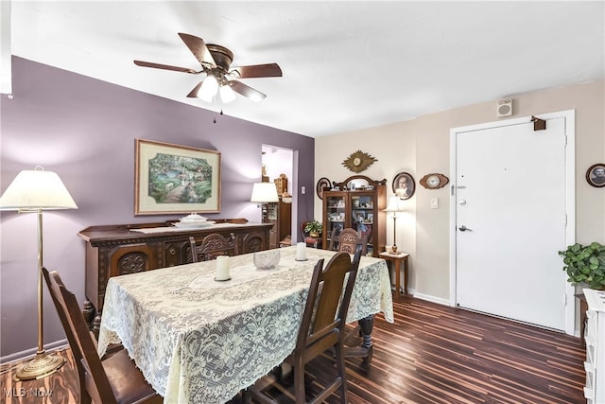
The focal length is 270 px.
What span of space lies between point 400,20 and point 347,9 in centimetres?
36

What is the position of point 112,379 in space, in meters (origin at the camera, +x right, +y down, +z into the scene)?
(-0.87, 0.81, 1.24)

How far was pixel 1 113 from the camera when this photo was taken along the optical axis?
2.10m

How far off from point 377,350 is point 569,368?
1.42 metres

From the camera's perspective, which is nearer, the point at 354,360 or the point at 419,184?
the point at 354,360

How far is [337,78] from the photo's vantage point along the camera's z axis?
8.24 feet

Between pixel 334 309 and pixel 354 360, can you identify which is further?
pixel 354 360

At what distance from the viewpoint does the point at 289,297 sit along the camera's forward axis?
4.50 ft

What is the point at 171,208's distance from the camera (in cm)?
302

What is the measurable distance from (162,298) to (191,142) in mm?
2335

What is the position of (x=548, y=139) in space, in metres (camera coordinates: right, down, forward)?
(2.47, -0.63, 2.73)

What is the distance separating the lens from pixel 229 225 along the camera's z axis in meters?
3.12

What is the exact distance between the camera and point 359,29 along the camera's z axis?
1813 mm

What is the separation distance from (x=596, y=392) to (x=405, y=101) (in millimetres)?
2761

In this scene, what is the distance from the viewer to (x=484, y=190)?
311 centimetres

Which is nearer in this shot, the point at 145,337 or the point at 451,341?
the point at 145,337

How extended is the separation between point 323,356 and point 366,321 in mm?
476

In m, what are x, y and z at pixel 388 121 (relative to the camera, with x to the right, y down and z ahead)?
(1.24, -1.16, 3.93)

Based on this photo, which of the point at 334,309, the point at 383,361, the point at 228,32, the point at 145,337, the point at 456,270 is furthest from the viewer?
the point at 456,270

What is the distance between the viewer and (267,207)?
219 inches

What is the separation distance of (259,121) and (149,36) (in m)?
2.06

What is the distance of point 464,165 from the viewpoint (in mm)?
3242

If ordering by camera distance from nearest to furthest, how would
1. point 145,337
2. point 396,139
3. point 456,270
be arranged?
1. point 145,337
2. point 456,270
3. point 396,139
